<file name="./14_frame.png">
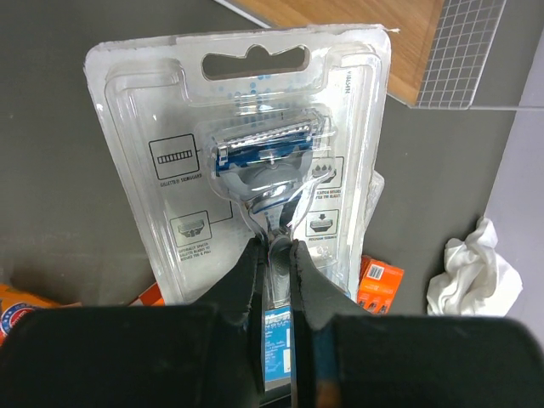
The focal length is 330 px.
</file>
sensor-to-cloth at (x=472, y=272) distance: 579 mm.
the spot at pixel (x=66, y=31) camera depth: 204 mm.
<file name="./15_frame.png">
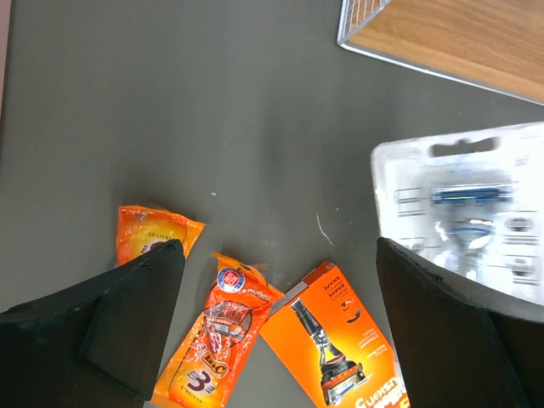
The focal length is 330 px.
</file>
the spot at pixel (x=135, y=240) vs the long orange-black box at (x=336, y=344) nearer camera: The spot at pixel (x=135, y=240).
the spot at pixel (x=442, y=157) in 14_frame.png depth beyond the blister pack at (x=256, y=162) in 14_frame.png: 403 mm.
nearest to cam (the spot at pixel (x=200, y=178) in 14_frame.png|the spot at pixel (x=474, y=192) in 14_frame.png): The spot at pixel (x=200, y=178) in 14_frame.png.
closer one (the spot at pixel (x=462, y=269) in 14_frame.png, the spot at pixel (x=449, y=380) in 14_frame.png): The spot at pixel (x=449, y=380) in 14_frame.png.
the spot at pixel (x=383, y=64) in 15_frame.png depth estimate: 356 mm.
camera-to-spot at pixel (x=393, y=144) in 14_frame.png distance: 437 mm.
